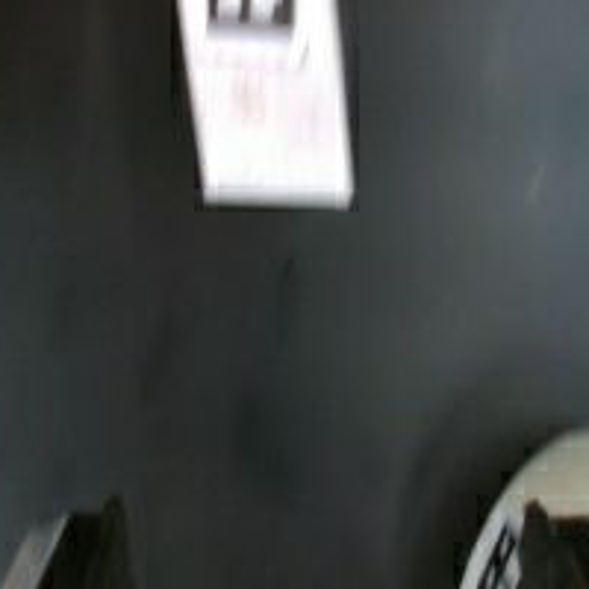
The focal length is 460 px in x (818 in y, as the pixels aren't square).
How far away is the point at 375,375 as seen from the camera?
0.508 feet

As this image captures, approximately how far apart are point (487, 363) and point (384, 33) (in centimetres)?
7.1

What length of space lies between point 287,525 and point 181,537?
0.114ft

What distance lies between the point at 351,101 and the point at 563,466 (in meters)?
0.099

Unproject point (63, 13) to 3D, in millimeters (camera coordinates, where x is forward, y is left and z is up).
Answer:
(137, 67, 46)

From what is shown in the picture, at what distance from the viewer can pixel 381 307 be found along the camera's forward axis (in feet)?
0.502

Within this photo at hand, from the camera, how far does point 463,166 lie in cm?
15.2

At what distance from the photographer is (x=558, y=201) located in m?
0.156

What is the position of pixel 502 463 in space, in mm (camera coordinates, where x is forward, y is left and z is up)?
(161, -72, -33)

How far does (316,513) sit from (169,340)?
5.8 centimetres

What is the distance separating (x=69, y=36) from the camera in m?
0.137

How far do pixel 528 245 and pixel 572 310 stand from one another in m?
0.021

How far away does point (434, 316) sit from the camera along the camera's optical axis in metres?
0.155

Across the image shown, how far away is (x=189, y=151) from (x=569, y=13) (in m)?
0.124

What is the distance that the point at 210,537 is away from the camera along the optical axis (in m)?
0.153

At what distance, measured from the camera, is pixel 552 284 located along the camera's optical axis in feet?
0.518

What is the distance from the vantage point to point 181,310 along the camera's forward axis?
0.147 m

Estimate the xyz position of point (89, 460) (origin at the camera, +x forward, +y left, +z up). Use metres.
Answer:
(0.147, 0.065, -0.030)
